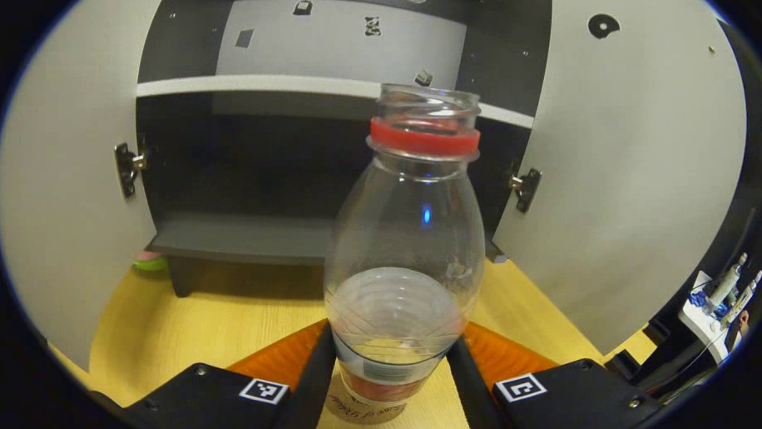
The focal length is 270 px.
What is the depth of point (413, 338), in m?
0.09
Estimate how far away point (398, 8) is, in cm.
41.1
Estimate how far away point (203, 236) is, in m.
0.25
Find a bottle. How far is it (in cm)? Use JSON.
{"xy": [404, 257], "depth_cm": 7.8}
